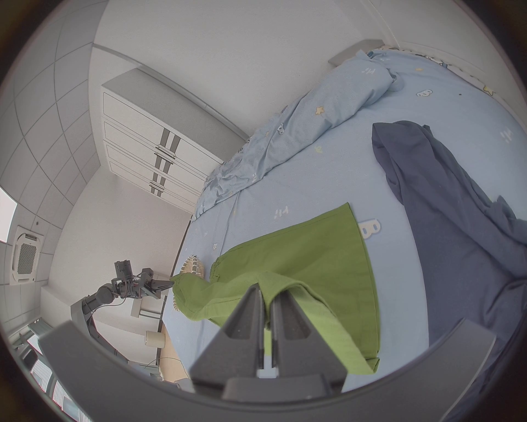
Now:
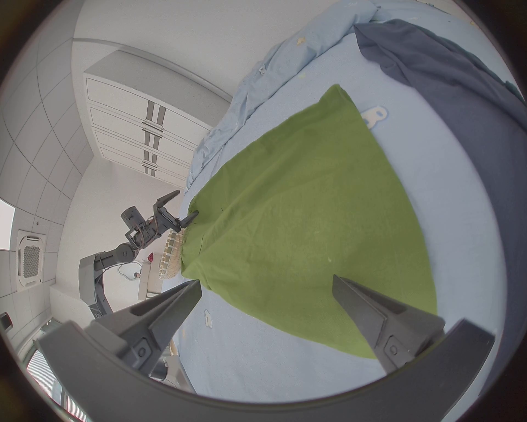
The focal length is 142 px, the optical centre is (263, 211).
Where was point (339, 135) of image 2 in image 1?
[344, 240]
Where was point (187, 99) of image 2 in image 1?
[201, 132]
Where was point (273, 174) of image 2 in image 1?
[297, 258]
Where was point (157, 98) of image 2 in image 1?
[173, 127]
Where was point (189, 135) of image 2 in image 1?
[200, 165]
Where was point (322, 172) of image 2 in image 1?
[331, 266]
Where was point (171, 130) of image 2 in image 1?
[183, 159]
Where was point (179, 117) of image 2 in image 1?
[193, 148]
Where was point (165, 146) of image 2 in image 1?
[176, 172]
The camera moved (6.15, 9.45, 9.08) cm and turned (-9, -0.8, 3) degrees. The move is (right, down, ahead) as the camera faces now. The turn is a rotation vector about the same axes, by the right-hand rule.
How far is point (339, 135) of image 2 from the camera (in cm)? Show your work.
Match in image 1: (344, 240)
Lens distortion: too large to triangulate
Depth ≈ 14.0 cm
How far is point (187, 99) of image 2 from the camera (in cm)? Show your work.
Match in image 1: (201, 132)
Lens distortion: too large to triangulate
Depth ≈ 99.1 cm
